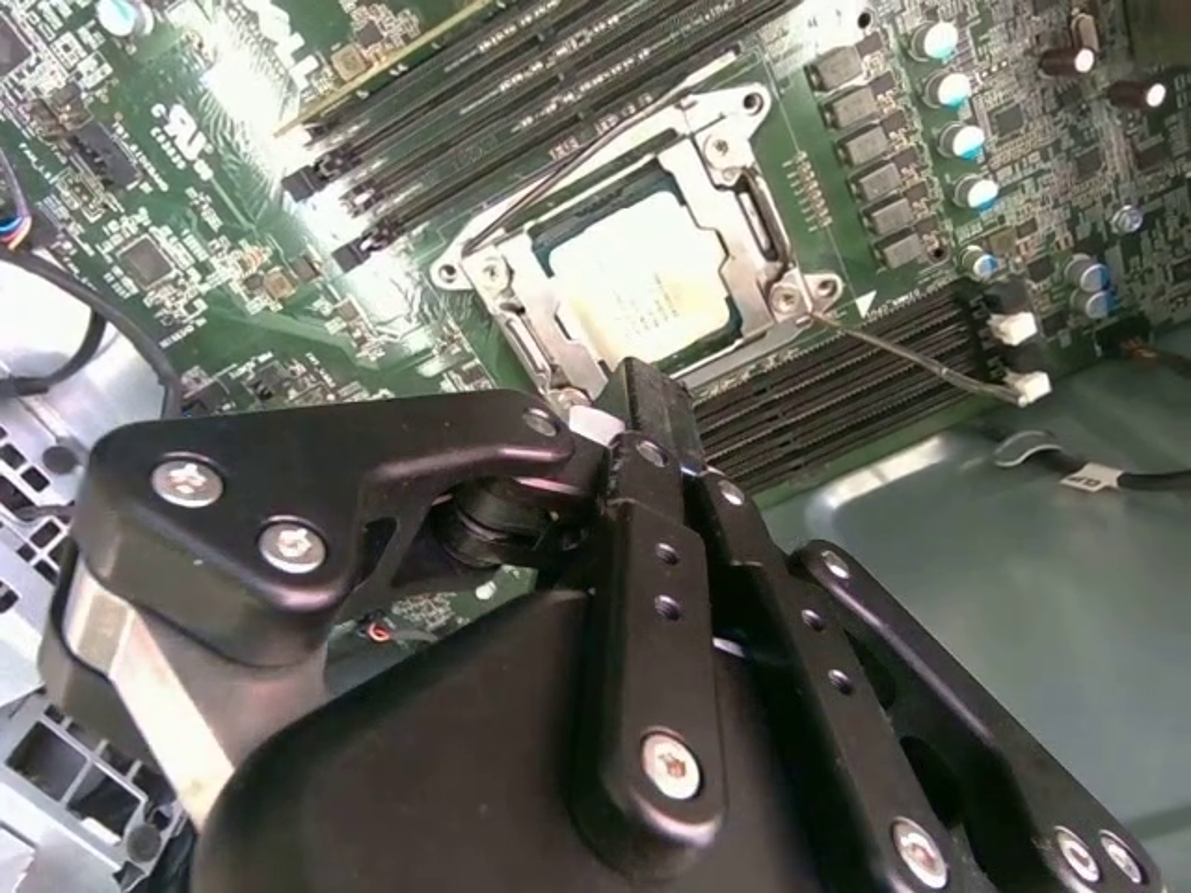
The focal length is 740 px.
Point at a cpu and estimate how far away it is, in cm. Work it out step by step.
Position in the image: (644, 278)
Edge pixels: (561, 319), (721, 250)
Size in the image = sqrt((721 - 561)^2 + (319 - 250)^2) = 174 px
Physical size: about 4.9 cm
Distance from the camera = focal length * physical size / size in the image = 740 * 4.9 / 174 = 20.8 cm
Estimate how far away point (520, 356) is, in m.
0.223
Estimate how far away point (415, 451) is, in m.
0.093
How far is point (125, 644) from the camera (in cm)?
6.9
